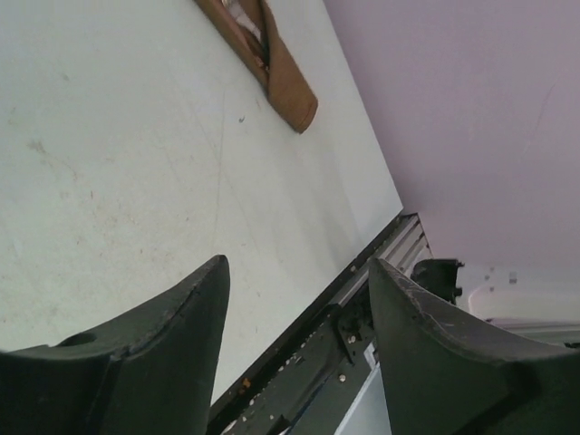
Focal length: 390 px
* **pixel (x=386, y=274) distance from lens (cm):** 11.9
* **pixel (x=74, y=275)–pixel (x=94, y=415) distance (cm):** 28.3
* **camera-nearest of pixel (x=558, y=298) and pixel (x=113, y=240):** pixel (x=113, y=240)
